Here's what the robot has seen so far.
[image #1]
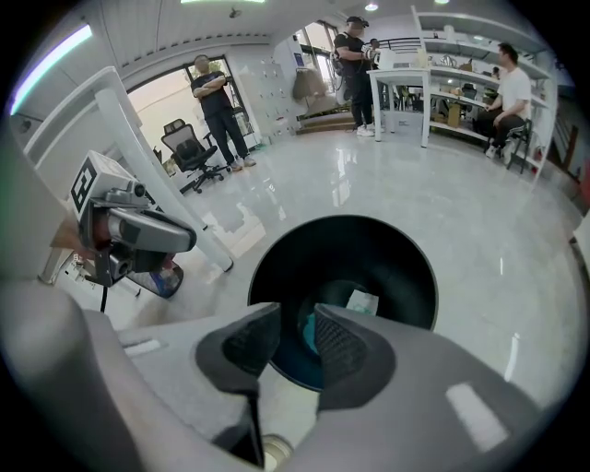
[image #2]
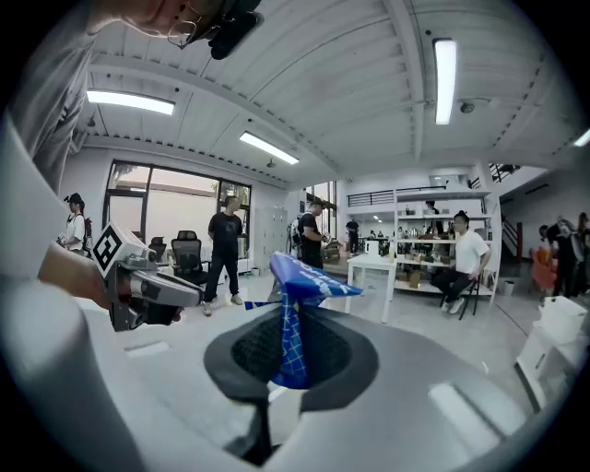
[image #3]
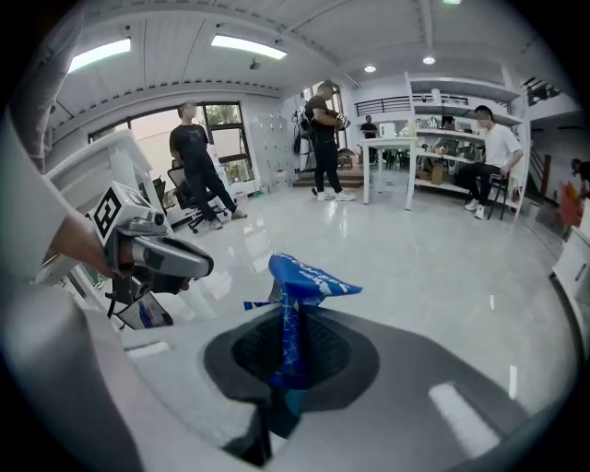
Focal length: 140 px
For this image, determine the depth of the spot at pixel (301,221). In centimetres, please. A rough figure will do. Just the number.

139

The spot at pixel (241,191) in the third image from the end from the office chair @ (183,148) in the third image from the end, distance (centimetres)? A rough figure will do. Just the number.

153

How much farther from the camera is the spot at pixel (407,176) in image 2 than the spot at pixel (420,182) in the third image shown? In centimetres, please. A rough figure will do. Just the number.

344

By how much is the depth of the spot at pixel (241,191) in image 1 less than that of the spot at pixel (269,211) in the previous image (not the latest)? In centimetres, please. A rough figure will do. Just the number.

254

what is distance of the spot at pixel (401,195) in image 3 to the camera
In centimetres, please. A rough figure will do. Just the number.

175

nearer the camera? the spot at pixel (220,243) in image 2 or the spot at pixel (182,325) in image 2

spot at pixel (182,325) in image 2

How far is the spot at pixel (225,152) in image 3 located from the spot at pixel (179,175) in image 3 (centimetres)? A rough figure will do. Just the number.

173

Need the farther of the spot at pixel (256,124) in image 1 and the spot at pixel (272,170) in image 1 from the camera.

spot at pixel (256,124) in image 1

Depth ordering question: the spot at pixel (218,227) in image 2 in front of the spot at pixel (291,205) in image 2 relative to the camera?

yep

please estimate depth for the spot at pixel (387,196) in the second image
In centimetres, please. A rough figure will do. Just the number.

484

